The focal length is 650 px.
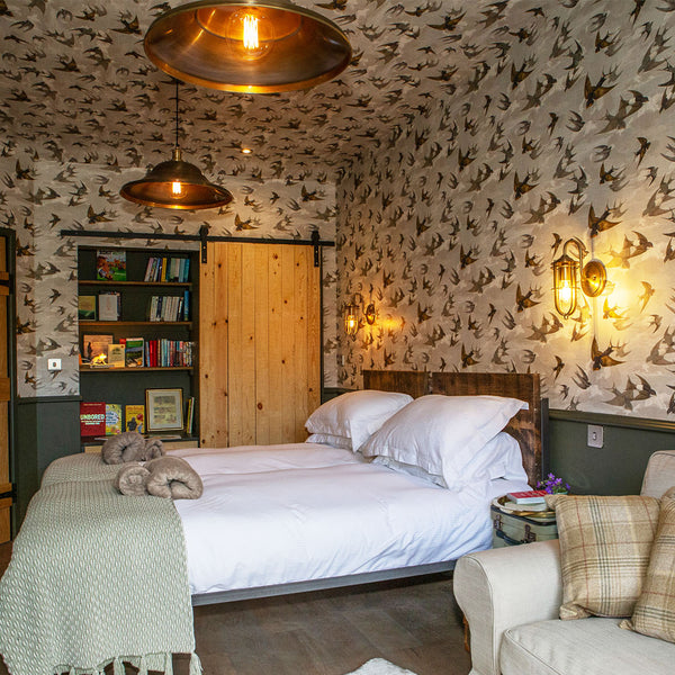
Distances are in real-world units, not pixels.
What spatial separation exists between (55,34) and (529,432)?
10.2ft

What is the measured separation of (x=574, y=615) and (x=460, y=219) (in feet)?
8.28

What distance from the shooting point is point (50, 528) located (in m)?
2.27

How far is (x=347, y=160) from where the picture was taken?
17.7 ft

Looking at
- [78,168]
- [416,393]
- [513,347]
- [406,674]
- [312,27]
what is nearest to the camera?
[312,27]

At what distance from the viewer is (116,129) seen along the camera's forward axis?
15.2ft

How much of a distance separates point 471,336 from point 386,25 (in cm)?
173

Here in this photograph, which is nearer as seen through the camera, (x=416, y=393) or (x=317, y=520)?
(x=317, y=520)

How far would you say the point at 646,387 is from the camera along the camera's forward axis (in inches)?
103

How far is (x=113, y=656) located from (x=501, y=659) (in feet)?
4.18

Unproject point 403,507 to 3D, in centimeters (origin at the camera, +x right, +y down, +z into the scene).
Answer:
(29, 74, 282)

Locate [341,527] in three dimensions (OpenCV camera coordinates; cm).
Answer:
(2, 78, 266)

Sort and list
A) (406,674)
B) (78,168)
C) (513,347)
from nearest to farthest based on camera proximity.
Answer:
(406,674) < (513,347) < (78,168)

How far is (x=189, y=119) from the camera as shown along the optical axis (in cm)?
443

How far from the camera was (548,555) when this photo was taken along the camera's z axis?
6.70 feet

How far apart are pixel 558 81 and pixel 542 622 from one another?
241 cm

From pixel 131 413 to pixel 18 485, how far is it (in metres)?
1.02

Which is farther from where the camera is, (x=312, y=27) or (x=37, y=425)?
(x=37, y=425)

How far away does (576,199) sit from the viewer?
2.98 meters

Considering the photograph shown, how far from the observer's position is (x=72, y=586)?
2.17 meters

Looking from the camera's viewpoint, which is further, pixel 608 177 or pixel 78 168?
pixel 78 168

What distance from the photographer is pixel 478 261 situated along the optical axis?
371 centimetres

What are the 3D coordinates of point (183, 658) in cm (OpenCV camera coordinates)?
(-62, 129, 261)
